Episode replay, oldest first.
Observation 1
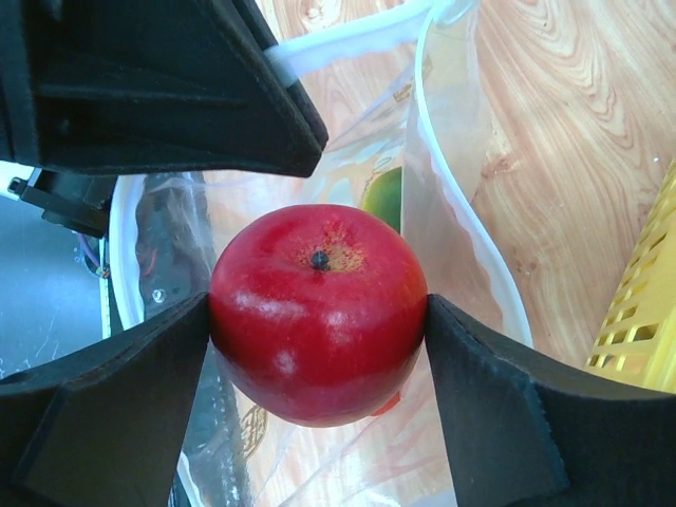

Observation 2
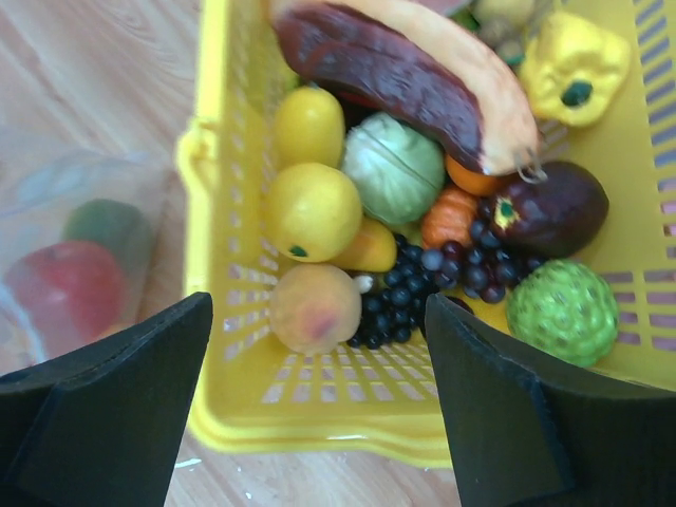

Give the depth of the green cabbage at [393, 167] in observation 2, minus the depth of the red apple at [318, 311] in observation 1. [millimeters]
222 mm
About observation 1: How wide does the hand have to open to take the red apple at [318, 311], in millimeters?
70 mm
